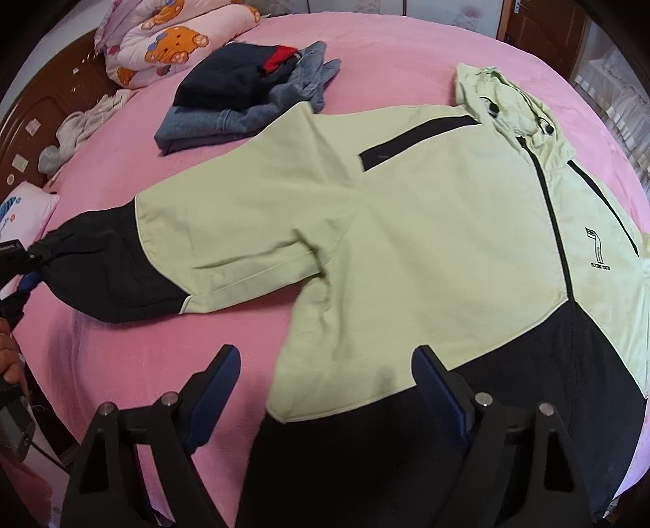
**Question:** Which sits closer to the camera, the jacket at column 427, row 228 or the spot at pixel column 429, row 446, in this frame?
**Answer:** The spot at pixel column 429, row 446

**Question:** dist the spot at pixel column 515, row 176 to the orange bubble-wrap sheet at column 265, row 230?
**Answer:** I can't find the orange bubble-wrap sheet in this picture.

